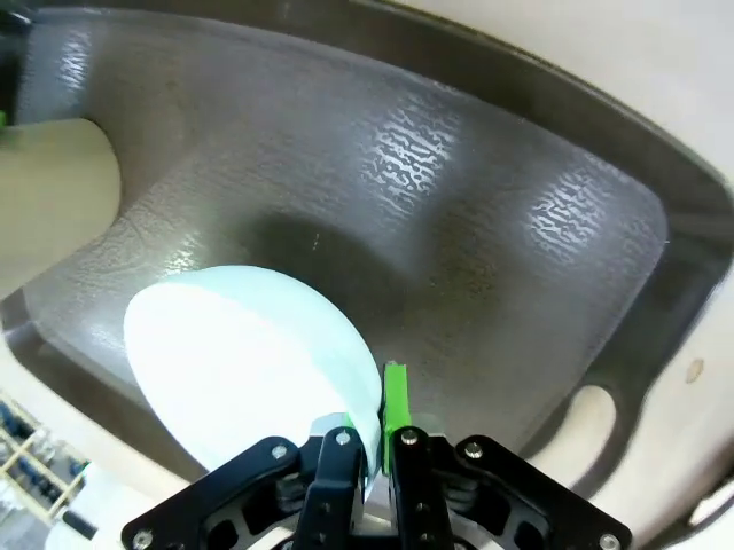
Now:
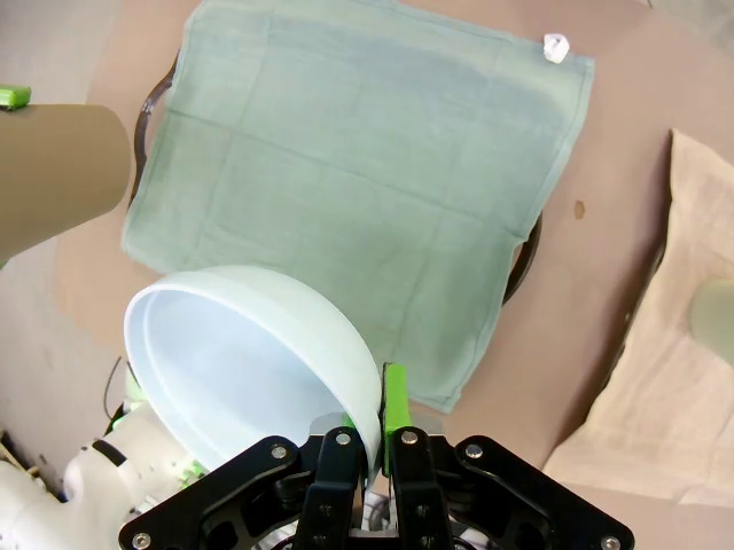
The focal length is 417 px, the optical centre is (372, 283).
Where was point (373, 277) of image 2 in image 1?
hidden
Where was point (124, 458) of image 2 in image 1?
[96, 531]
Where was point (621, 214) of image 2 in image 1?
out of view
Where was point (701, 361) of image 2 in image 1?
out of view
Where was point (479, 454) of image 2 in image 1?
on the gripper
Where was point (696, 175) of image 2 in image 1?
out of view
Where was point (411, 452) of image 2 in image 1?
on the gripper
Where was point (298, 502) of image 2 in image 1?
on the gripper
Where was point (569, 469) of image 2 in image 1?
out of view
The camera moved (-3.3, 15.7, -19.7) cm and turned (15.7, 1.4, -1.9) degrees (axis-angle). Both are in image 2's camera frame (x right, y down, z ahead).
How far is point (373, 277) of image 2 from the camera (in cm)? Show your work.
Same point in image 1: hidden, so can't triangulate
Estimated depth ≈ 38.3 cm
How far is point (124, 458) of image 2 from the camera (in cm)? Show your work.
Same point in image 1: (96, 531)
Lens distortion: too large to triangulate
Estimated depth ≈ 47.4 cm
